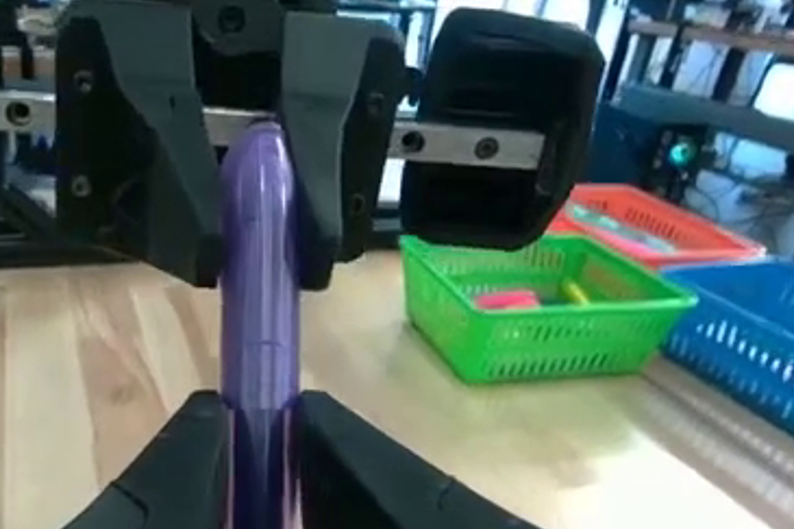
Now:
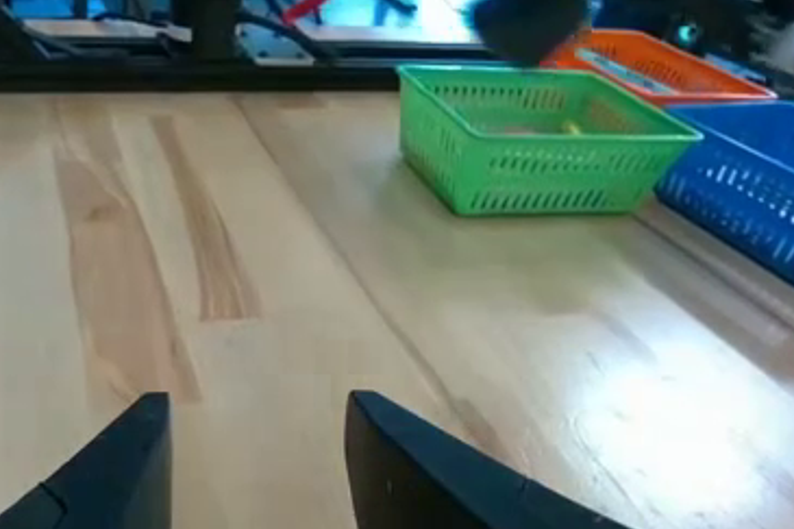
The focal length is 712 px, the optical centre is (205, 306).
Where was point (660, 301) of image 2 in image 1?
[673, 465]
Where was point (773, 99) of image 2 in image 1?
[762, 256]
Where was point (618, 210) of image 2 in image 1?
[625, 370]
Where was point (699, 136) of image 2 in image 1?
[693, 299]
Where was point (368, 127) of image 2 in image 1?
[375, 289]
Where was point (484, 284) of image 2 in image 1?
[497, 456]
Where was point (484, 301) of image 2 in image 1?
[498, 476]
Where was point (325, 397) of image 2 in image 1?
out of view
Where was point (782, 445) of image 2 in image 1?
out of view
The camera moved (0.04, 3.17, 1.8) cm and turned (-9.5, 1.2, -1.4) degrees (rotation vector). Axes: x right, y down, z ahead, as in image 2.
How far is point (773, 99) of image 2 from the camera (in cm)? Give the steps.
Same point in image 1: (762, 256)
Lens distortion: too large to triangulate
Estimated depth ≈ 47.6 cm
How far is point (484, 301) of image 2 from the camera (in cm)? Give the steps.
Same point in image 1: (498, 476)
Lens distortion: small
With the camera's turn undone = (498, 476) rotated by (9.5, -1.2, 1.4) degrees = (471, 361)
Shift in y = 361 - 301 = 60 px
Pixels from centre = 361 - 306 = 55 px
Depth = (focal length * move down - pixels from centre * move ahead) / shift = (712 * 3.17 - 55 * 1.8) / 60 = (2257.04 - 99) / 60 = 2158.04 / 60 = 36.0 cm
